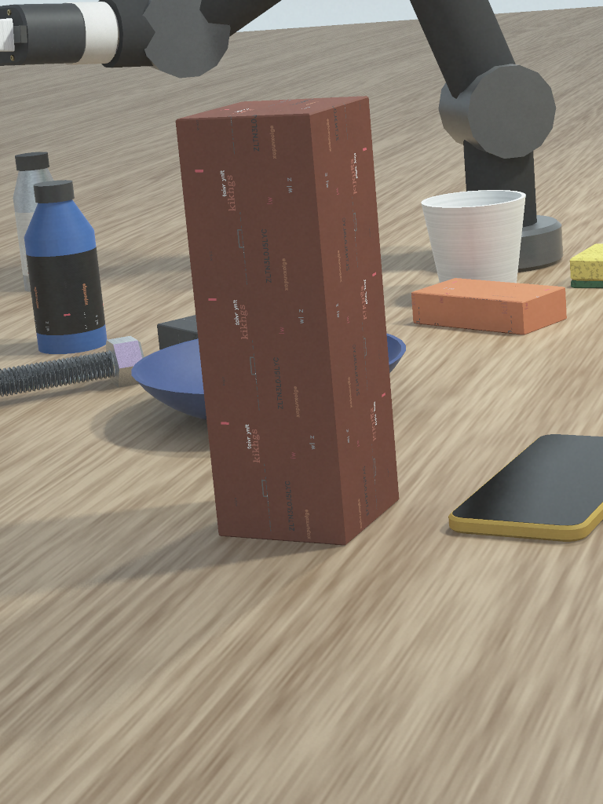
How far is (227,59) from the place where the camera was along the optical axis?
4.56 meters

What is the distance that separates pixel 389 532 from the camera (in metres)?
0.88

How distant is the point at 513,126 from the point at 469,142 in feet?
0.15

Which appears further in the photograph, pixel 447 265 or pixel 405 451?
pixel 447 265

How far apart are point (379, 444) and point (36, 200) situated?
1.714 feet

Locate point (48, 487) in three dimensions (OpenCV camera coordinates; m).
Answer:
(-0.146, 0.050, 1.004)

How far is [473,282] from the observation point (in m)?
1.34

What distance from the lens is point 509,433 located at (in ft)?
3.38

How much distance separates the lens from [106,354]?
47.98 inches

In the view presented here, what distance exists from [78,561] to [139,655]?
0.13 meters

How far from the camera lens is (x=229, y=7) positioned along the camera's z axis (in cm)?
148.1

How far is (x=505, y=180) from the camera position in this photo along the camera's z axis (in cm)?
149.0

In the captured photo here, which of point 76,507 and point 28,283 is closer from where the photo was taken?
point 76,507

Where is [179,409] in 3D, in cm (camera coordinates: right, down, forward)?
(-7.6, 0.5, 108.5)

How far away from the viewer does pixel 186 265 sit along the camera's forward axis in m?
1.66

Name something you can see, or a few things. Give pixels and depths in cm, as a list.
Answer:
- bottle (63, 273): 132.3 cm
- phone (540, 493): 89.2 cm

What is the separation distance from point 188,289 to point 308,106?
28.08 inches

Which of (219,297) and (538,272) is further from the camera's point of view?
(538,272)
